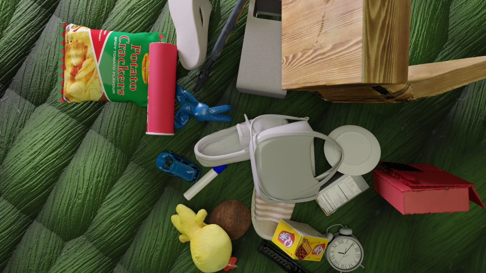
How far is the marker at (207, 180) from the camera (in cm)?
90.2
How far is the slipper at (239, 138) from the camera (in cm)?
86.4
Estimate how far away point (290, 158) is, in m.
0.76
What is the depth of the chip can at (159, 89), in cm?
86.1
